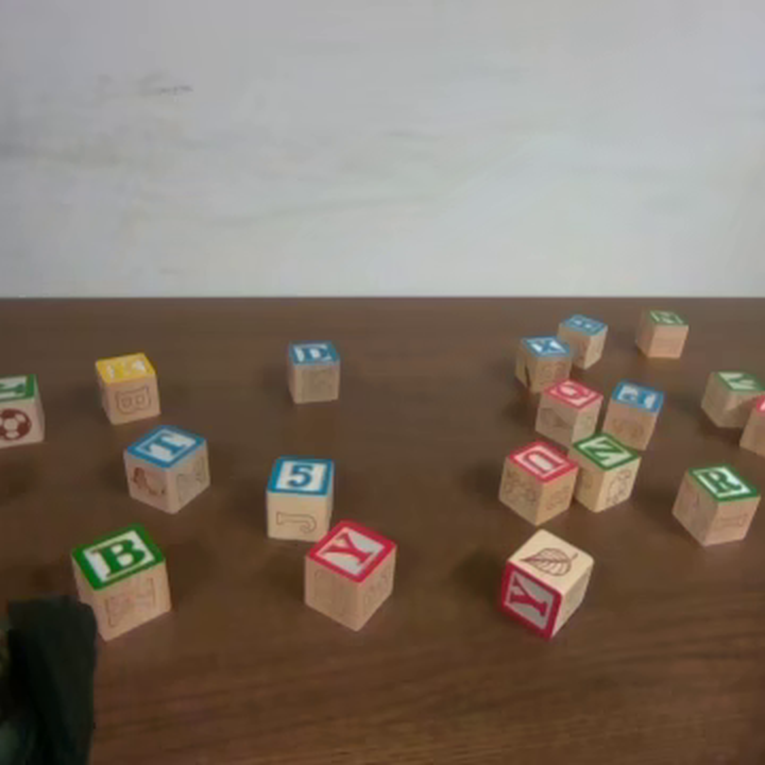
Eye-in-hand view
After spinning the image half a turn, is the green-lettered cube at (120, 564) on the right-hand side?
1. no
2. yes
2
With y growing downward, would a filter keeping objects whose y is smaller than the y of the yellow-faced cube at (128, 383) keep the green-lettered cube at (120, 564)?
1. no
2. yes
1
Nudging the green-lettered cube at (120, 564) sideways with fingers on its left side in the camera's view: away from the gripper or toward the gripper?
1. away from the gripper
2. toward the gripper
2
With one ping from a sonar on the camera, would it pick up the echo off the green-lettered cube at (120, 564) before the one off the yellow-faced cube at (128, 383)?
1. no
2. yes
2
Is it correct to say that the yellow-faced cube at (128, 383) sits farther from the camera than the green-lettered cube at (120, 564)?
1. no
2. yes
2
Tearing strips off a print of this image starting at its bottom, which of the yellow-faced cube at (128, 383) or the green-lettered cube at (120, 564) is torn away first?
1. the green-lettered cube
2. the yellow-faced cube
1
